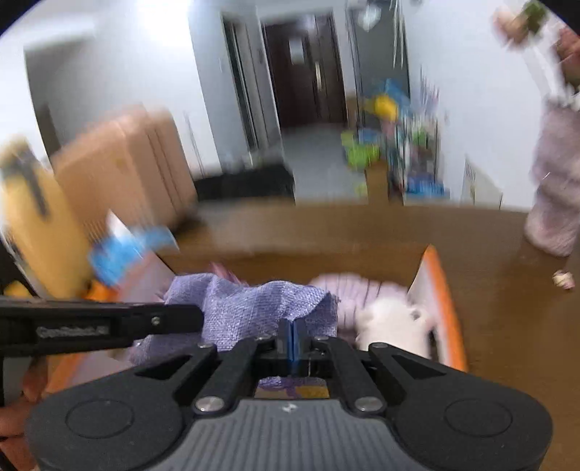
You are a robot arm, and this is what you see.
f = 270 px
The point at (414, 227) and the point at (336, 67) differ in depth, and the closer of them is the point at (414, 227).
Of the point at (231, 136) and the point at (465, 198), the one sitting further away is the point at (231, 136).
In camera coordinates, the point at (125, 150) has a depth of 35.5 centimeters.
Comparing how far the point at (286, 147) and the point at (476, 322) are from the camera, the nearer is the point at (476, 322).
